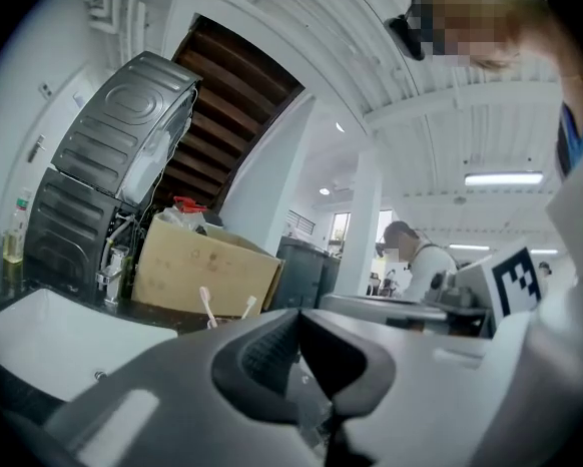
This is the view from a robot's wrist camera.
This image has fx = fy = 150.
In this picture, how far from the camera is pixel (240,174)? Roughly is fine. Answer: 2.20 metres
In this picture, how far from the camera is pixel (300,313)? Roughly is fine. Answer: 0.10 metres
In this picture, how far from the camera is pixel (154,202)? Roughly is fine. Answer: 1.79 metres
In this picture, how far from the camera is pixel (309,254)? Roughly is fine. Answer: 1.29 metres
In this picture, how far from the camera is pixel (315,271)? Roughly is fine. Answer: 1.37 metres
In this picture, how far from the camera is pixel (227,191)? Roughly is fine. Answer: 2.40 metres
